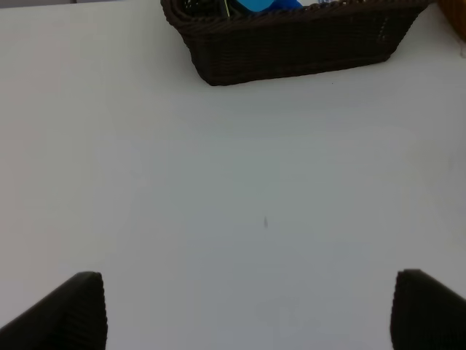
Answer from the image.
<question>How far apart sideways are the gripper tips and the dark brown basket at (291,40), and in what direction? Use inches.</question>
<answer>2.3in to the right</answer>
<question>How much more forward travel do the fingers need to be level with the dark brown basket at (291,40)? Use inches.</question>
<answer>15.7in</answer>
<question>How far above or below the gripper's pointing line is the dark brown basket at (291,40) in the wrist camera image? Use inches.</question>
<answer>0.9in up</answer>
